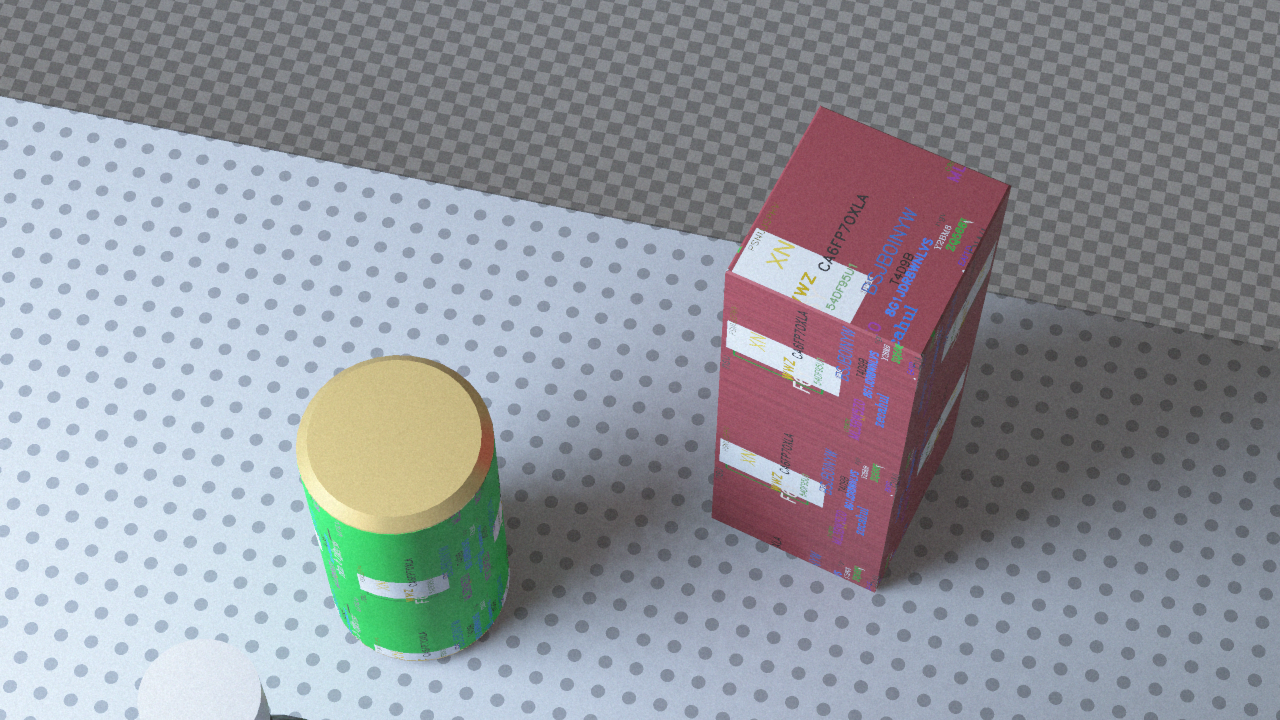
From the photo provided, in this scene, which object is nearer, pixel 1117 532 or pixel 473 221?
pixel 1117 532

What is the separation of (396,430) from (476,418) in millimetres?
27

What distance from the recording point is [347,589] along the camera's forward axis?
91.8 centimetres

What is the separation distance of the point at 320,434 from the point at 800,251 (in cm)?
17.3

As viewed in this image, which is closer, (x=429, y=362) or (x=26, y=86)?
(x=429, y=362)

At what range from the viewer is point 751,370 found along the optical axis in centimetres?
87.2

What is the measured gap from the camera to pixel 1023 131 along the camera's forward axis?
1943mm

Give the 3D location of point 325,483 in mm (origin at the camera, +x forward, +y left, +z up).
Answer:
(862, 103, -41)

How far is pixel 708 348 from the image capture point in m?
1.02

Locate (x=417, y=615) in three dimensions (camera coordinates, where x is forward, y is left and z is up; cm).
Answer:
(92.0, 7.8, -9.0)

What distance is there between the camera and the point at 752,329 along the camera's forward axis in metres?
0.85

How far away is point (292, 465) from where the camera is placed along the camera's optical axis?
39.37 inches

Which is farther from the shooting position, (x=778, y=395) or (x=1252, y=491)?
(x=1252, y=491)

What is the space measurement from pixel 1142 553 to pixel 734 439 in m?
0.17

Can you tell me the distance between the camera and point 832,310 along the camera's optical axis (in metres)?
0.82

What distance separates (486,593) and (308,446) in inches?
4.07

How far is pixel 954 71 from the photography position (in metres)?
1.97
